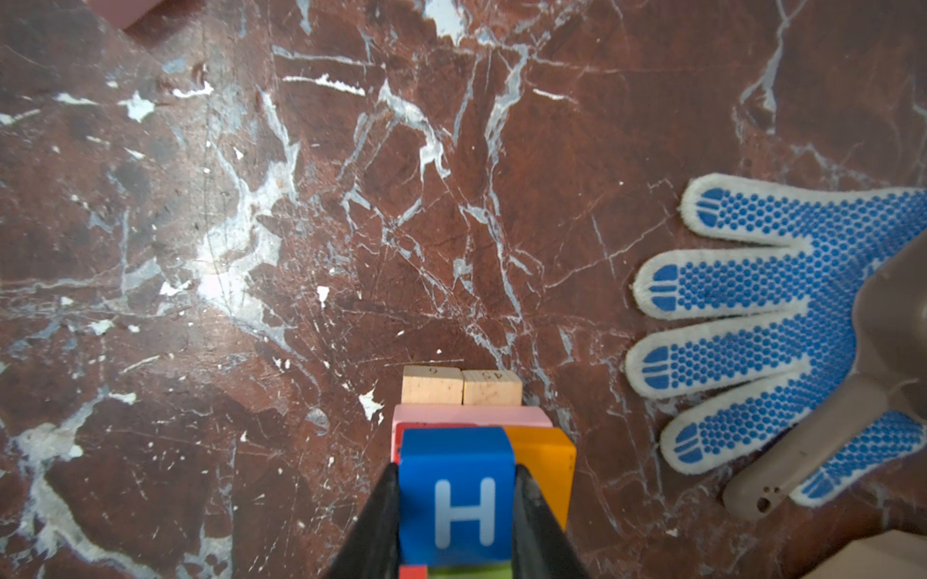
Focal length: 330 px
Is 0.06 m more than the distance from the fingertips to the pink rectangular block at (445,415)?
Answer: yes
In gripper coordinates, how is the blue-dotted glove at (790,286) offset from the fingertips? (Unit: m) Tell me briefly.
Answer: 0.160 m right, 0.021 m up and 0.074 m forward, gripper frame.
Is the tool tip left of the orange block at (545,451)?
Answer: yes
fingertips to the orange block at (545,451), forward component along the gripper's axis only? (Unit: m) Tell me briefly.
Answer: 0.013 m or so.
